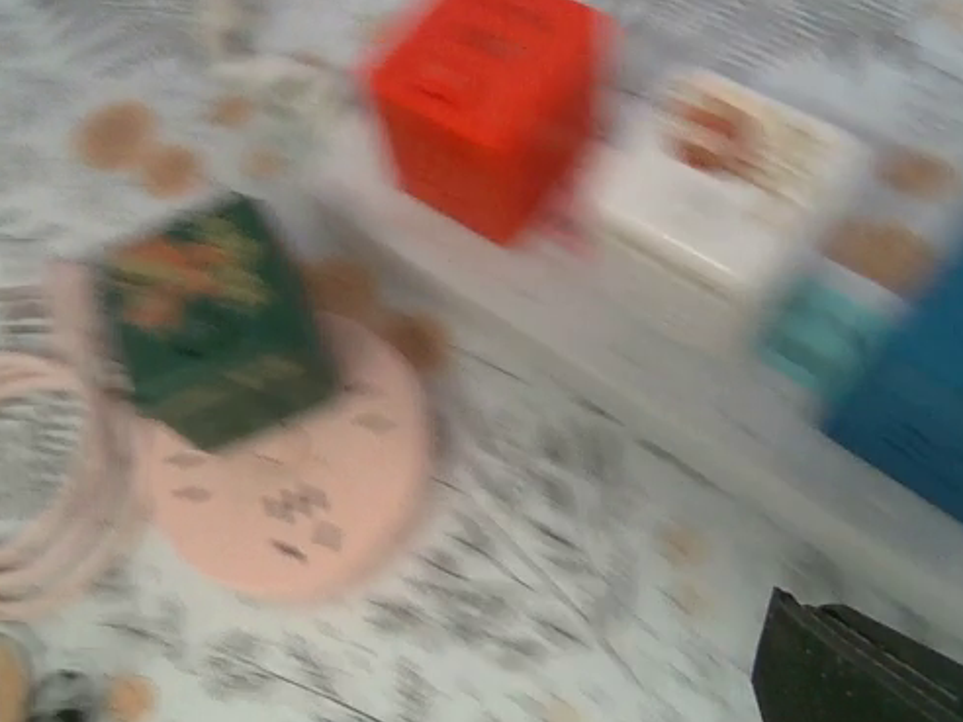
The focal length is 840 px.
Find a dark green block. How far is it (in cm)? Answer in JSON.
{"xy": [216, 341], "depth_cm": 23.8}
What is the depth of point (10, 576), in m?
0.311
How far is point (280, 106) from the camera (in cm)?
38.5
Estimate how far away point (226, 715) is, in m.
0.281
